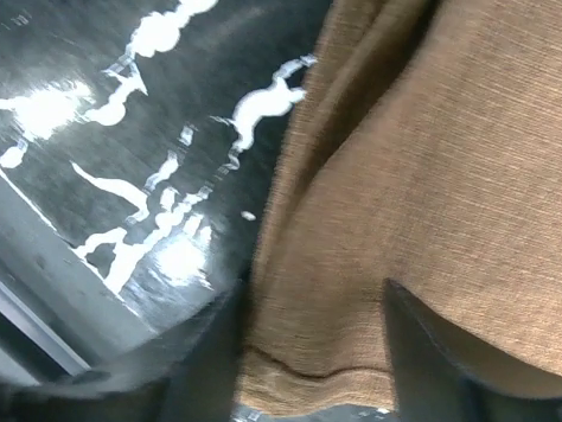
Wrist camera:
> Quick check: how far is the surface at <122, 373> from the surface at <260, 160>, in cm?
7.9
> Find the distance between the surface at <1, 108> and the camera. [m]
0.139
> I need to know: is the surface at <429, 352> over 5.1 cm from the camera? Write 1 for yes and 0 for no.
1
